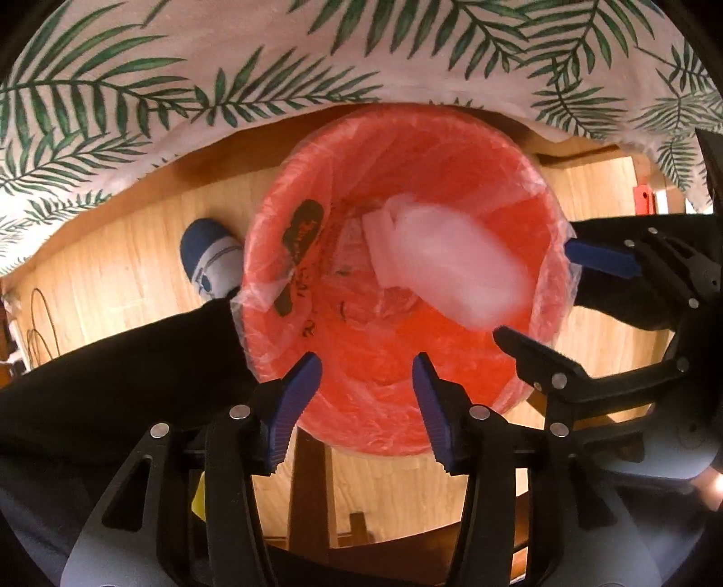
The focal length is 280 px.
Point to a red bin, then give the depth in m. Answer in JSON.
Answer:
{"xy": [362, 357], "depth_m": 0.356}

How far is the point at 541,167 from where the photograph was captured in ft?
1.58

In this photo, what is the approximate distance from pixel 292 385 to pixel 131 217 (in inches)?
22.62

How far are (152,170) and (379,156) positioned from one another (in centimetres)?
18.9

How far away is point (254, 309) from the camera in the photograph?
0.19 metres

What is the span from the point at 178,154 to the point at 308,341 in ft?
0.75

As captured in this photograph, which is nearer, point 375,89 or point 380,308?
point 375,89

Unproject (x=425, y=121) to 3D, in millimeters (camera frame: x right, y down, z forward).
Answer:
(51, -133, 180)

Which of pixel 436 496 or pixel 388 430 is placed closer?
pixel 388 430

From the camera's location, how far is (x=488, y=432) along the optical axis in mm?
66

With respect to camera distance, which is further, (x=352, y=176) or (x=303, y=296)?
(x=303, y=296)

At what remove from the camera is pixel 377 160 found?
9.31 inches

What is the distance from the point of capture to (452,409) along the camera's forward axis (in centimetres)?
8.2

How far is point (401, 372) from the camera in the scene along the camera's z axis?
13.24 inches

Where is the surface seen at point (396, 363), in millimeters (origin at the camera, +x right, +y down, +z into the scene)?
(50, 91, 356)

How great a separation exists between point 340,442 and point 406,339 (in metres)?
0.22

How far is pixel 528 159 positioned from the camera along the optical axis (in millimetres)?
190

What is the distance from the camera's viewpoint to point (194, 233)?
40.5cm
